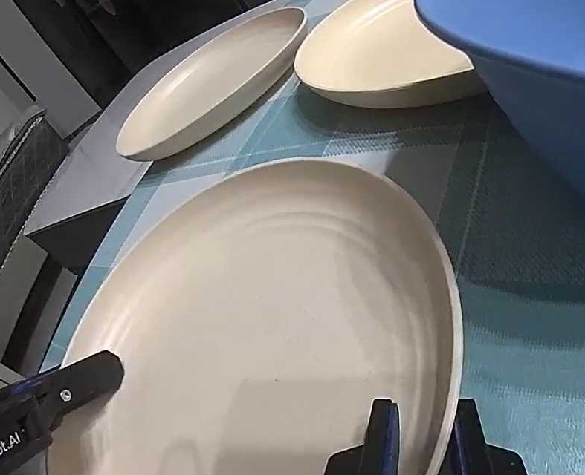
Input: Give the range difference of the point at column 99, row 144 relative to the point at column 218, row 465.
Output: 30 in.
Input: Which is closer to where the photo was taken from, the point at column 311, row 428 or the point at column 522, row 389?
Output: The point at column 522, row 389.
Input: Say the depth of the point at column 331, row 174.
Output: 8 in.
